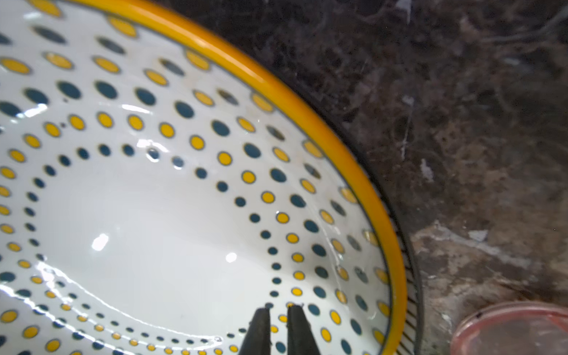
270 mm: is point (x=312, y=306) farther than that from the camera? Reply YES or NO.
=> NO
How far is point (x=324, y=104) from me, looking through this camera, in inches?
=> 4.2 in
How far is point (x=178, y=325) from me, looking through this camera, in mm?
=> 133 mm
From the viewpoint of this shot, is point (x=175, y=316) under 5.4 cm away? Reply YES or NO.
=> NO
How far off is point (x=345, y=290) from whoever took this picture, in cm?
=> 10.2 cm
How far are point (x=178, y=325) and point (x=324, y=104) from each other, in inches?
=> 5.3 in
